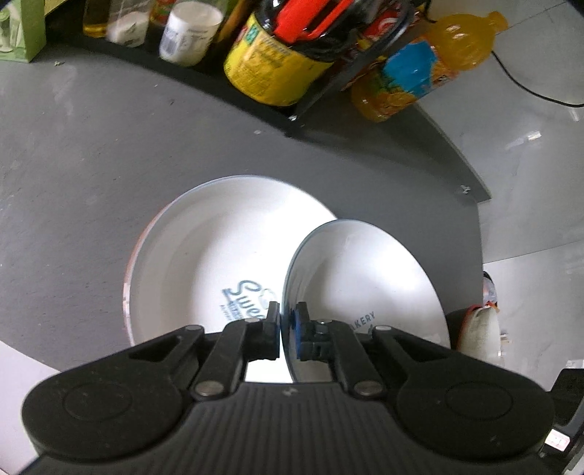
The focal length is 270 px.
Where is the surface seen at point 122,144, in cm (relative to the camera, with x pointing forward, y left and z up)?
(19.9, 14.7, 8.9)

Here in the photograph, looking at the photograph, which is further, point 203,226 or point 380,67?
point 380,67

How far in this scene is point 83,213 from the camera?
0.17 metres

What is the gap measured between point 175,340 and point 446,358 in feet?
0.29

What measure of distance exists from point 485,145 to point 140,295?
64.7 centimetres

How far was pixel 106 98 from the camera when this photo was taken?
193 mm

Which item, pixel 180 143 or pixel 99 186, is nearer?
pixel 99 186

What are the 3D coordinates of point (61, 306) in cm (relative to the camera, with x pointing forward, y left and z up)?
(15.2, 17.3, -4.6)

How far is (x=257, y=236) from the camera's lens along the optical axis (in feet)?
0.79

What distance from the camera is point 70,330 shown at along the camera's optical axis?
0.15m

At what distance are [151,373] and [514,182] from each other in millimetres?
789

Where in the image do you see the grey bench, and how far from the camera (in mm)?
(91, 175), 181 mm

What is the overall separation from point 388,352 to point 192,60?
1.002ft

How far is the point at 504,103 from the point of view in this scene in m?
0.34

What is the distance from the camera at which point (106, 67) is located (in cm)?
19.4

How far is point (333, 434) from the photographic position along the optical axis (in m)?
0.04

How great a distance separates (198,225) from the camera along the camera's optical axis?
0.21 metres

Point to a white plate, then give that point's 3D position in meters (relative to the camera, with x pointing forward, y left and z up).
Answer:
(365, 289), at (0.201, -0.057, -0.033)

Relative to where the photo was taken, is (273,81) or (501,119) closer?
(273,81)
